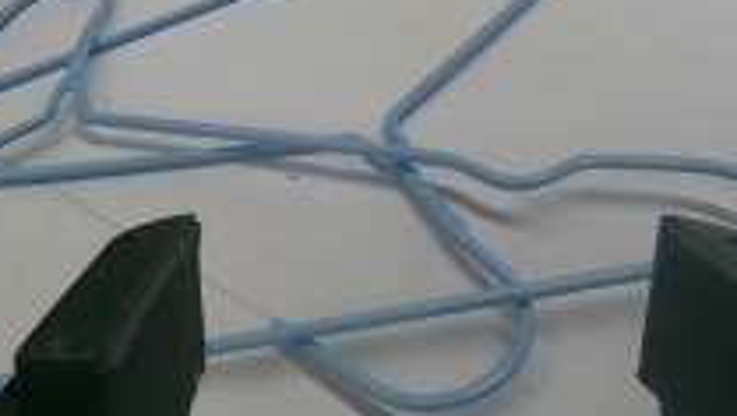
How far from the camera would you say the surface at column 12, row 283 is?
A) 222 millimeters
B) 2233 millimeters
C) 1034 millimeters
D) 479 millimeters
A
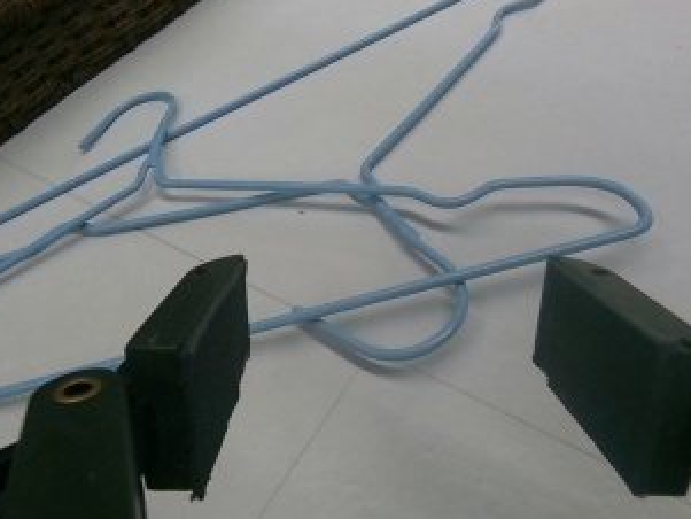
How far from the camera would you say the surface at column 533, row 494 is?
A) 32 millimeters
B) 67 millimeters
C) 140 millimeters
C
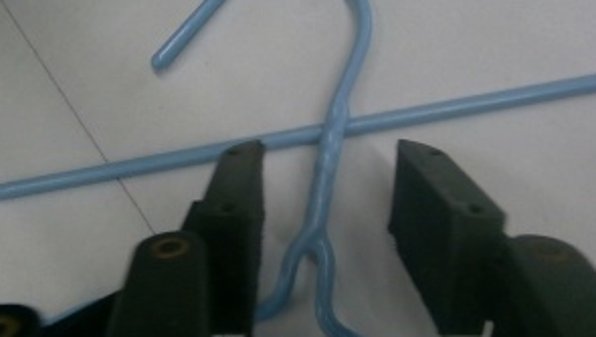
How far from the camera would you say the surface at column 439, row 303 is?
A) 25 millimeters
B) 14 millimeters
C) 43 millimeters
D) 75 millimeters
D
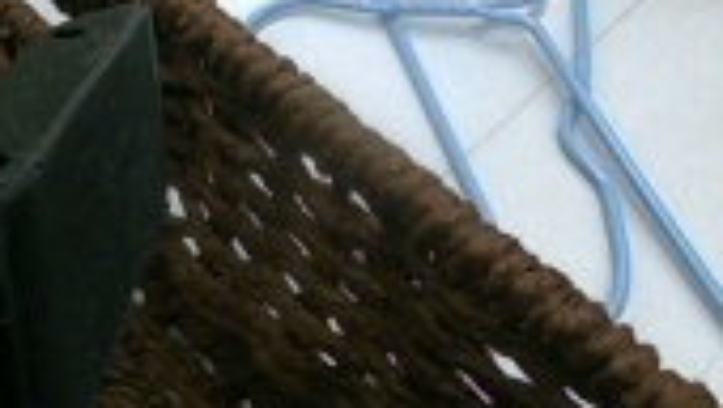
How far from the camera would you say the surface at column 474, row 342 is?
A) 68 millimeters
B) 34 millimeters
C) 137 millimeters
C
